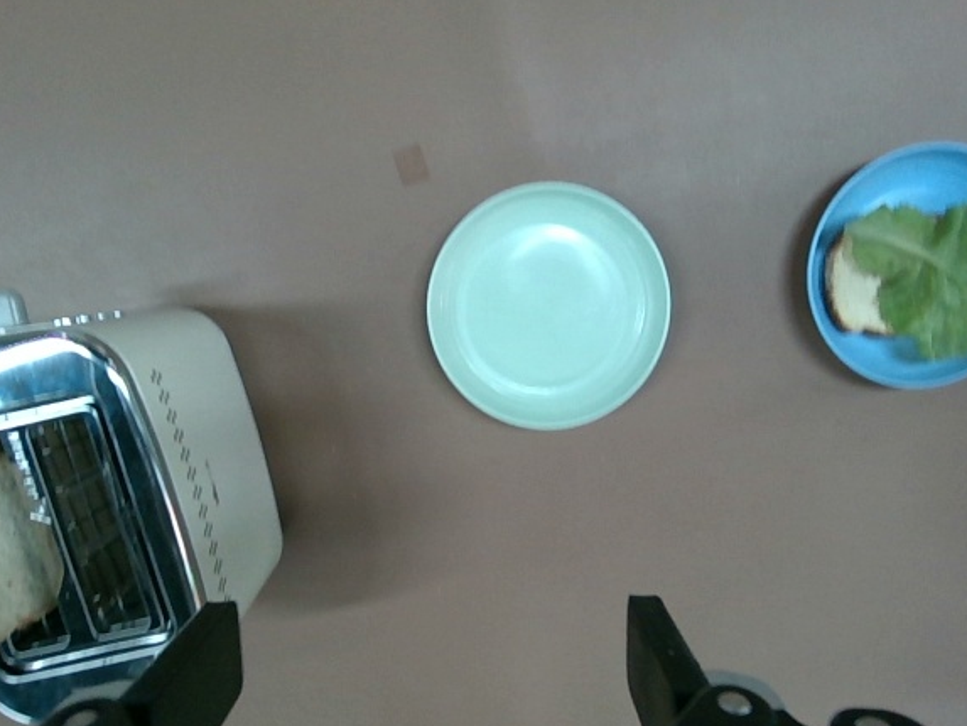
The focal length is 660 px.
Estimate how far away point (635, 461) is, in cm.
57.8
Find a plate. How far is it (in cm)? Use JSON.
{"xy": [547, 306], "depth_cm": 55.0}
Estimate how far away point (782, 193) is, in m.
0.545
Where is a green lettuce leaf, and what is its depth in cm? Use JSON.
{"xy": [944, 269], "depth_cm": 52.0}
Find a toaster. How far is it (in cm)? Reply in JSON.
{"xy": [120, 412], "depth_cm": 38.2}
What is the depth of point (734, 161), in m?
0.541
